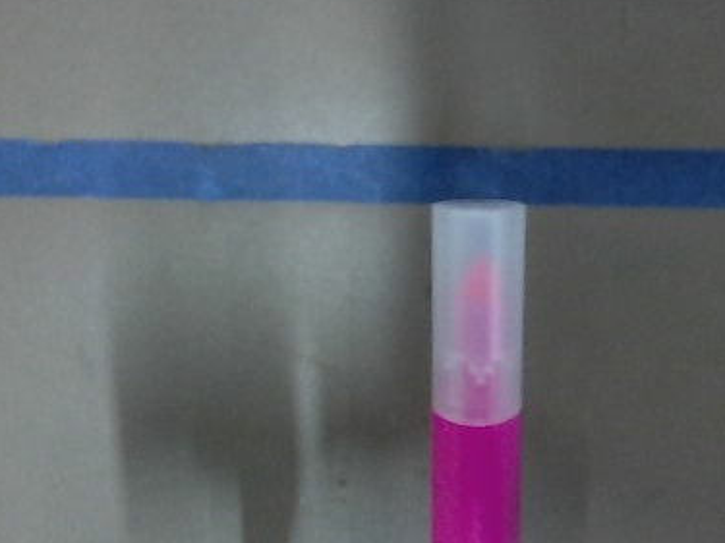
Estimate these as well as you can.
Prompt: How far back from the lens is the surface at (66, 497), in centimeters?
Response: approx. 17.0 cm

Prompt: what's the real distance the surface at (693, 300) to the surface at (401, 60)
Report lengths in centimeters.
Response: approx. 6.5 cm

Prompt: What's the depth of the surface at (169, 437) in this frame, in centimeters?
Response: approx. 16.6 cm

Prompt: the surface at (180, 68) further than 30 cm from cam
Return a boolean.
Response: false

